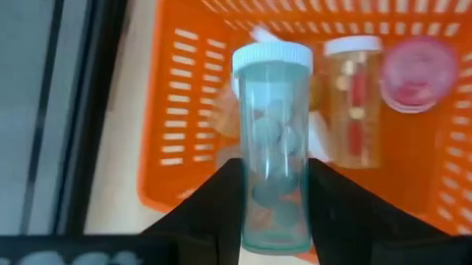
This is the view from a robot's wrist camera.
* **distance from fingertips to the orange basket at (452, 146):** 8.8 cm
